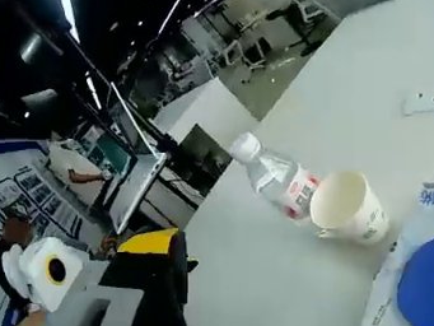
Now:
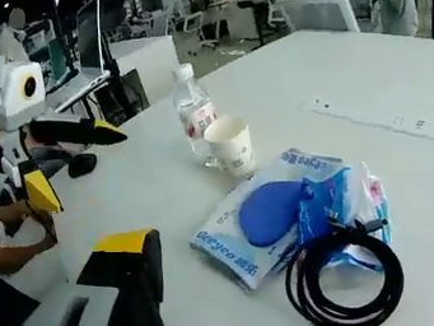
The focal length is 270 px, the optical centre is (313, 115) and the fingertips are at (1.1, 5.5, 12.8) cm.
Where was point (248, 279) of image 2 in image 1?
out of view
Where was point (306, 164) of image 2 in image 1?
out of view
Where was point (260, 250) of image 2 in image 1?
out of view
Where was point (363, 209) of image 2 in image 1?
out of view
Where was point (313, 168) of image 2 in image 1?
out of view
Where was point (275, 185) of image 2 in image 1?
[430, 245]
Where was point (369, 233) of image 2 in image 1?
out of view
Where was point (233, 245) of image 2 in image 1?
out of view
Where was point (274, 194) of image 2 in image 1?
[432, 257]
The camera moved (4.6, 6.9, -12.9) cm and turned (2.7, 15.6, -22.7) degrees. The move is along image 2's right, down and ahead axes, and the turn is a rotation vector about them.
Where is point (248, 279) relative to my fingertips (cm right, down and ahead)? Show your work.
In image 1: out of view, so can't triangulate
Depth: about 24.7 cm
Right of the camera: about -7.0 cm
Down from the camera: about 17.7 cm
Offset = (right, down, depth) - fingertips = (-7.0, 17.7, 24.7) - (1.1, 5.5, 12.8) = (-8.1, 12.2, 11.9) cm
Between the fingers? no
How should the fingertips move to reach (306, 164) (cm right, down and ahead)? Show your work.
In image 1: out of view, so can't triangulate
Depth: about 39.5 cm
Right of the camera: about -1.1 cm
Down from the camera: about 7.3 cm
Offset = (right, down, depth) - fingertips = (-1.1, 7.3, 39.5) - (1.1, 5.5, 12.8) = (-2.2, 1.8, 26.7) cm
Between the fingers? no
